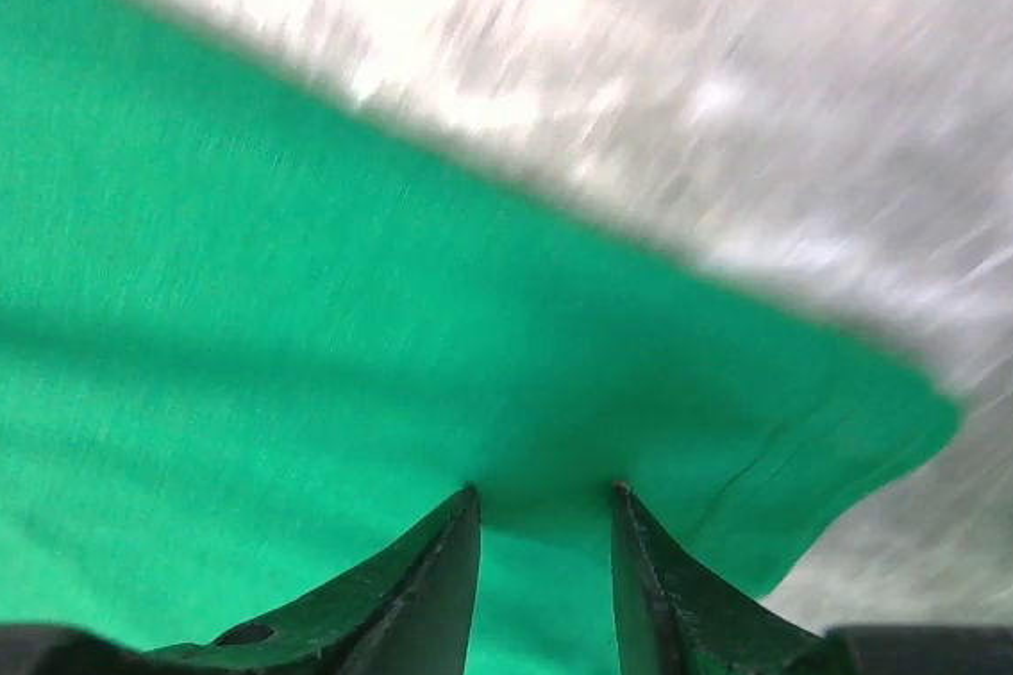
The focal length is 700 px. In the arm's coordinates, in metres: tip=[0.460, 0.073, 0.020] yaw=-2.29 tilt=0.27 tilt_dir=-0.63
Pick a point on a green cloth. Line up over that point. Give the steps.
Green cloth: pixel (270, 325)
Going straight down, the gripper lands at: (544, 484)
Gap right in the image ≈ -0.052 m
Gap up in the image ≈ 0.038 m
Image right, in the arm's axes = (cos(yaw), sin(yaw)) = (cos(-2.29), sin(-2.29)) = (-0.659, -0.752)
Image up, in the arm's axes = (-sin(yaw), cos(yaw)) = (0.752, -0.659)
Move = gap right × image right + gap up × image up = -0.052 × (-0.659, -0.752) + 0.038 × (0.752, -0.659) = (0.063, 0.014) m
Target = tip + move = (0.460, 0.073) + (0.063, 0.014) = (0.523, 0.087) m
Length of the move = √(0.063² + 0.014²) = 0.065 m
Lined up already (within 0.02 m)? 0.065 ≥ 0.02, so no
